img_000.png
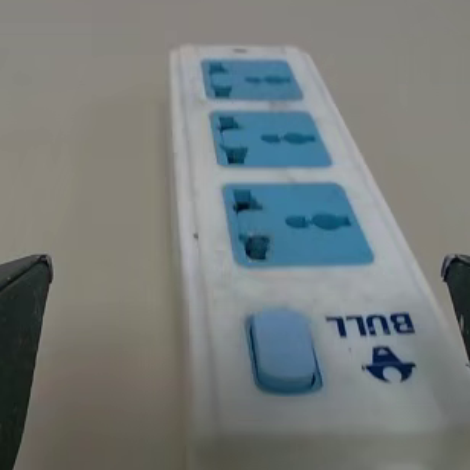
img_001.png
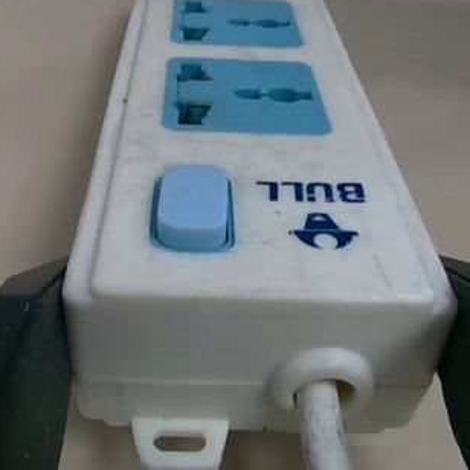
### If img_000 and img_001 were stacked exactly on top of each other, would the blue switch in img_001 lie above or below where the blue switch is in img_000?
Above

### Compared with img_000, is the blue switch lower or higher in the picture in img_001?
Higher

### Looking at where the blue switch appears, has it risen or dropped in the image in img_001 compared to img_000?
Risen

